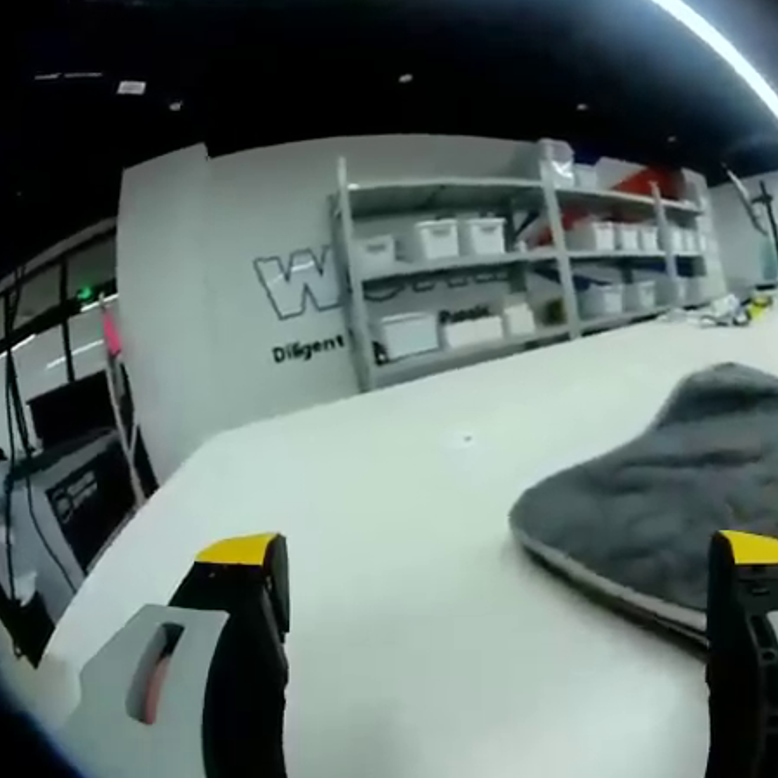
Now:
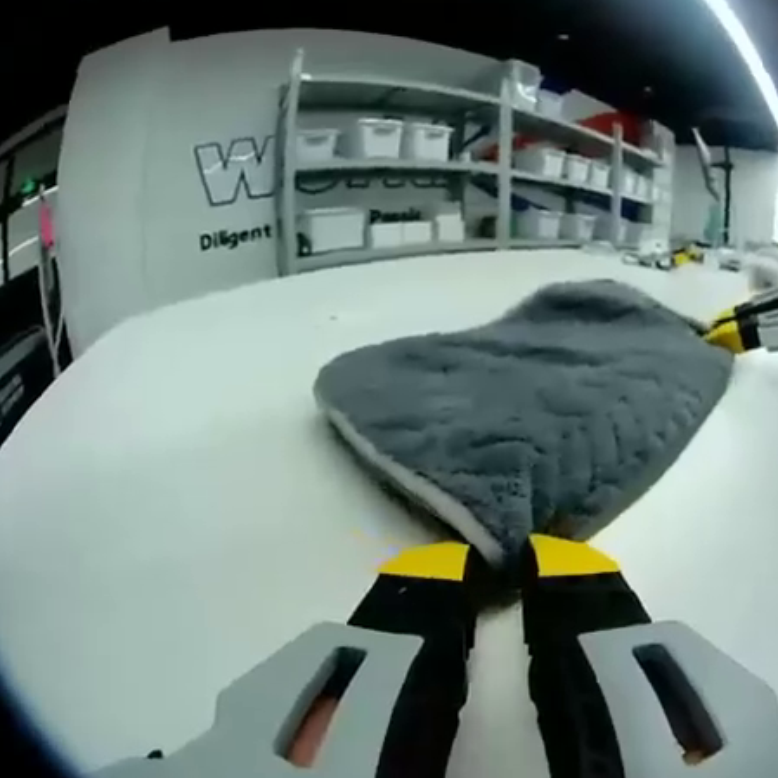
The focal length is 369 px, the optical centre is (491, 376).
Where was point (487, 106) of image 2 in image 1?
[529, 190]
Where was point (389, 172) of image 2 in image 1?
[452, 272]
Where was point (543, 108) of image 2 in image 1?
[581, 182]
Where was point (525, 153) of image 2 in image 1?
[576, 231]
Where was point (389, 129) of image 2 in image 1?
[444, 229]
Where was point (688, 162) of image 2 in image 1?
[726, 203]
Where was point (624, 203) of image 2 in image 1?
[678, 261]
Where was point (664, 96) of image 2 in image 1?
[688, 141]
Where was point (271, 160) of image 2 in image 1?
[332, 270]
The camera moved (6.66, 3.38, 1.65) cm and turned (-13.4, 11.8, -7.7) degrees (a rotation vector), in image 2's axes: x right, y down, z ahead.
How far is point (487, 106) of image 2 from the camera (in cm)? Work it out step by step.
Match in image 1: (529, 190)
Lens distortion: too large to triangulate
Depth ≈ 221.0 cm
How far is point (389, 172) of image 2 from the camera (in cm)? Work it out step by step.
Match in image 1: (452, 272)
Lens distortion: too large to triangulate
Depth ≈ 242.0 cm
